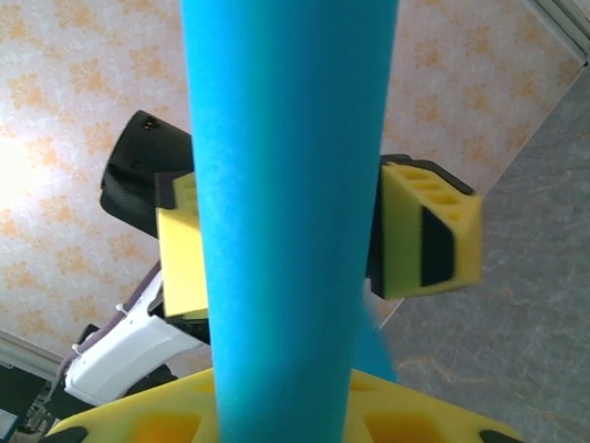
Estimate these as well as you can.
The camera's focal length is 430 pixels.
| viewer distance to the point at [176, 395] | 7.2 cm |
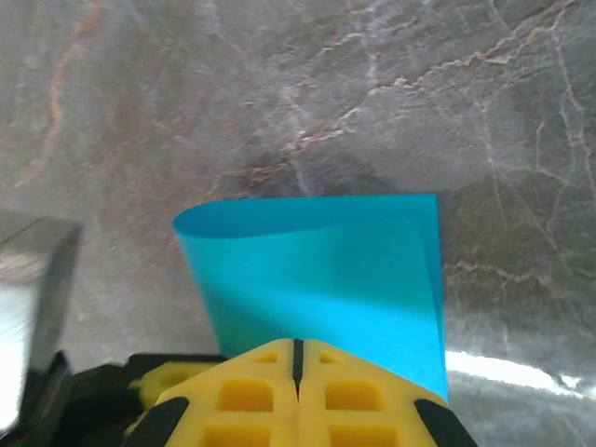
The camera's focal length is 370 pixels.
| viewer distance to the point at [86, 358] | 26.6 cm |
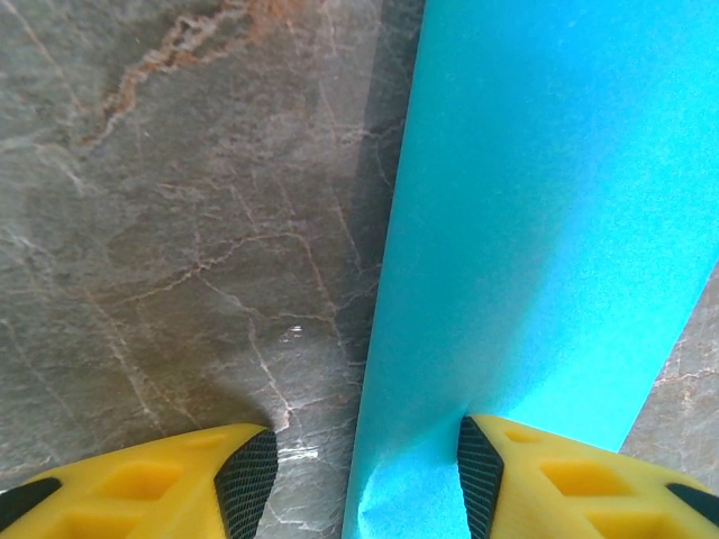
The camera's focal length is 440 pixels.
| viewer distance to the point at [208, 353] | 7.6 cm |
